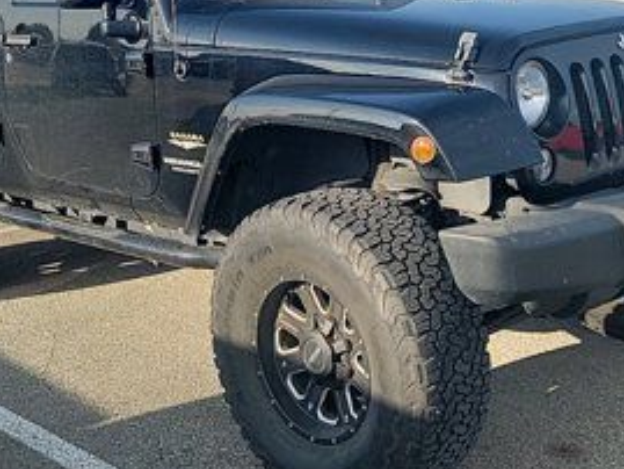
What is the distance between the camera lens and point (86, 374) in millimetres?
4373

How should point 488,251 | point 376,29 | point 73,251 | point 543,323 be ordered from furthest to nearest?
point 73,251 > point 543,323 > point 376,29 > point 488,251

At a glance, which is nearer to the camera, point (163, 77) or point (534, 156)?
point (534, 156)

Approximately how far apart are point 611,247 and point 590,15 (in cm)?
96

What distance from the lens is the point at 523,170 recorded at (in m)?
3.12

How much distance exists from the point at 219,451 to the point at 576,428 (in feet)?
4.01

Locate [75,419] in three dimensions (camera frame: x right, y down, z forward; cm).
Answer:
(-85, 66, 397)

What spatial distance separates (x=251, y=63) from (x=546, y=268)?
1.26m

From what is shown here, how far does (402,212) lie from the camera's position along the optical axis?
10.2ft

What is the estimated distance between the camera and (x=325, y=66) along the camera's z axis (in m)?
3.37

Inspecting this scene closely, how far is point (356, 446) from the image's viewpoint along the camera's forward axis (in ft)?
10.3

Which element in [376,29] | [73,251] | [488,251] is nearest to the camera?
[488,251]

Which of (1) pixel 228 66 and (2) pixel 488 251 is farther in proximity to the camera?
(1) pixel 228 66

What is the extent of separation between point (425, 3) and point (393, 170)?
0.70m

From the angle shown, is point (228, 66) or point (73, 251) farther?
point (73, 251)

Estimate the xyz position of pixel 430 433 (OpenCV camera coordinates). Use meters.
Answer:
(0.32, 0.53, 2.98)

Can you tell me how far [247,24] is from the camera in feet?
11.9

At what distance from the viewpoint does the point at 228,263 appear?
11.1ft

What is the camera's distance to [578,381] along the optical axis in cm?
420

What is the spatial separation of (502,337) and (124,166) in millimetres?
1795

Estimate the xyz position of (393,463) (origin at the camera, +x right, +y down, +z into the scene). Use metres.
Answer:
(0.22, 0.62, 3.05)

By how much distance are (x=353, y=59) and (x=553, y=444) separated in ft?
4.77

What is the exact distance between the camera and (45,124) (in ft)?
14.5
